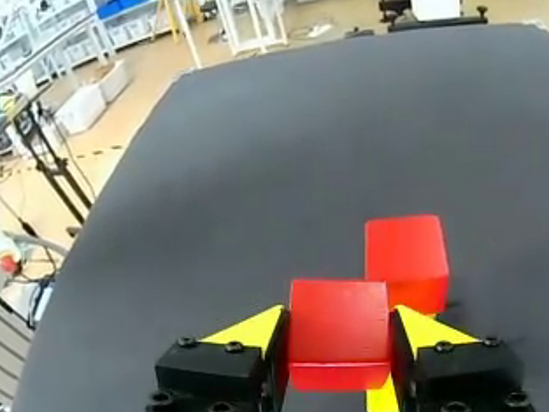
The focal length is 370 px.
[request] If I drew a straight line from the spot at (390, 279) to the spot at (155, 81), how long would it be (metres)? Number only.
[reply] 3.21
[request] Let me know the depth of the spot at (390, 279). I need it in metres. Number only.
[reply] 0.12
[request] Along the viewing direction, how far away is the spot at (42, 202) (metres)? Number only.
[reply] 2.13
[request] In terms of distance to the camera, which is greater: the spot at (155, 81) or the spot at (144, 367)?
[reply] spot at (155, 81)
